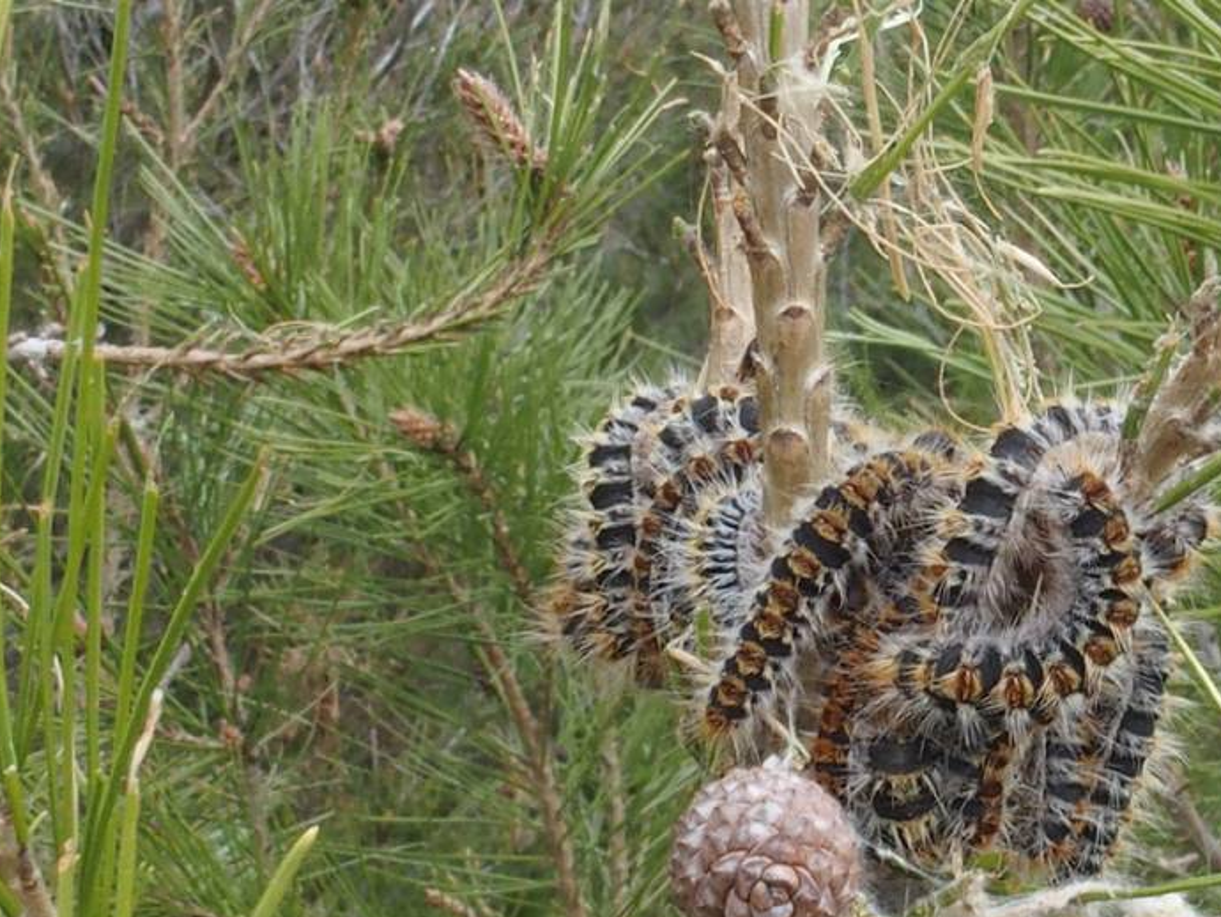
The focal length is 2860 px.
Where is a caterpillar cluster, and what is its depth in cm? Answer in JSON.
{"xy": [899, 615], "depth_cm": 22.0}
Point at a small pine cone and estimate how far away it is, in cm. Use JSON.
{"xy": [765, 863], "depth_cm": 19.8}
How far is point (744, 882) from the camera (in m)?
0.198
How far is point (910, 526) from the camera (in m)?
0.221
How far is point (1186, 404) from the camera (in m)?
0.204
